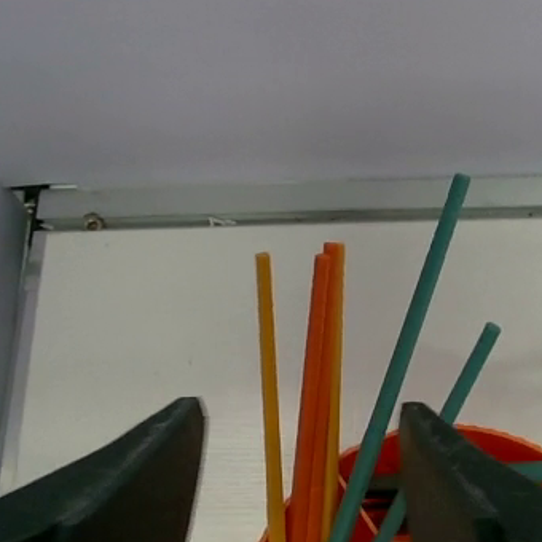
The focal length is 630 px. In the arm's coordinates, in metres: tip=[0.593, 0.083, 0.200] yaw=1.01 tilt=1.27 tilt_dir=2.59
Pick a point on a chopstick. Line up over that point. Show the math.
Chopstick: at (263, 273)
Spot straight below the gripper: (316, 509)
Gap right in the picture ≈ -0.030 m
Gap up in the picture ≈ 0.124 m
Picture right, in the arm's axes = (cos(yaw), sin(yaw)) = (cos(1.01), sin(1.01)) = (0.532, 0.847)
Picture up, in the arm's axes = (-sin(yaw), cos(yaw)) = (-0.847, 0.532)
Move = gap right × picture right + gap up × picture up = -0.030 × (0.532, 0.847) + 0.124 × (-0.847, 0.532) = (-0.121, 0.041) m
Goal = tip + move = (0.593, 0.083) + (-0.121, 0.041) = (0.472, 0.124) m
Length of the move = √((-0.121)² + 0.041²) = 0.128 m
Lined up before moving (within 0.02 m)? 0.128 ≥ 0.02, so no
